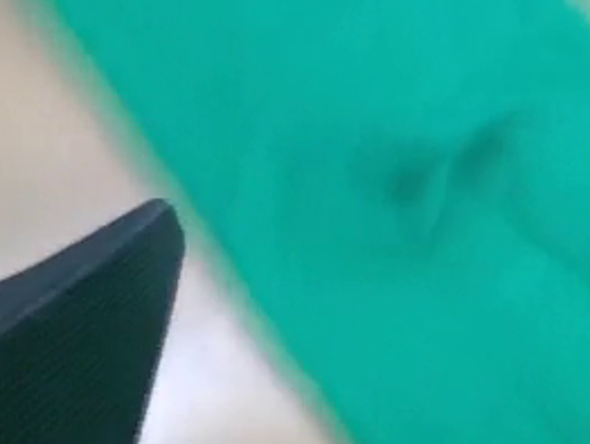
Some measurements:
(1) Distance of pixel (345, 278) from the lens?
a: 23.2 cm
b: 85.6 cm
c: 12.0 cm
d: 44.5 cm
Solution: d
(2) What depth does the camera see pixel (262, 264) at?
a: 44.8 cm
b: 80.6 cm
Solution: a
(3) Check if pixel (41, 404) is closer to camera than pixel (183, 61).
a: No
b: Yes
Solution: b
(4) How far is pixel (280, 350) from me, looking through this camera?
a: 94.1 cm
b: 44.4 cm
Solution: b
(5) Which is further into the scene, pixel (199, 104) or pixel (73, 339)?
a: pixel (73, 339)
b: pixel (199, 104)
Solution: b
